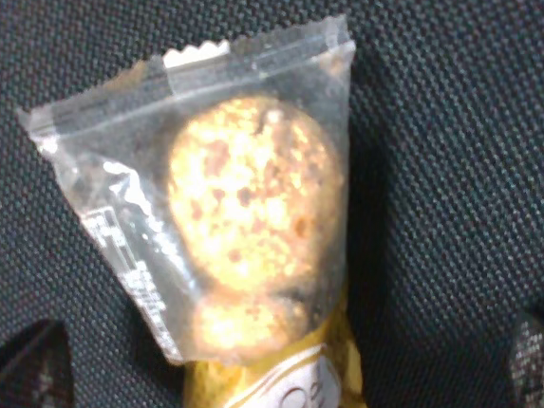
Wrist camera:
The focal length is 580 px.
1. is the spot at pixel [196, 306] further away than 0.2 m from cam
Return a boolean.
false
2. Depth to the spot at pixel [72, 231], please. Answer in a sentence.
As far as I can tell, the spot at pixel [72, 231] is 0.139 m from the camera.
3. Tell me the distance from the viewpoint to the spot at pixel [217, 334]. Answer in a sentence.
The distance from the camera to the spot at pixel [217, 334] is 0.104 m.
4. How far does the spot at pixel [371, 234] lie from the point of view of this shot? Answer in a sentence.
The spot at pixel [371, 234] lies at roughly 0.133 m from the camera.
5. Taking depth into account, what's the distance between the spot at pixel [72, 231] and the spot at pixel [196, 306]? Answer in a sentence.
The distance from the spot at pixel [72, 231] to the spot at pixel [196, 306] is 0.050 m.
6. 0.08 m: is the spot at pixel [470, 300] farther than that from the camera? Return a boolean.
true
7. What depth does the camera see the spot at pixel [440, 166] at? Answer in a sentence.
In camera coordinates, the spot at pixel [440, 166] has a depth of 0.126 m.
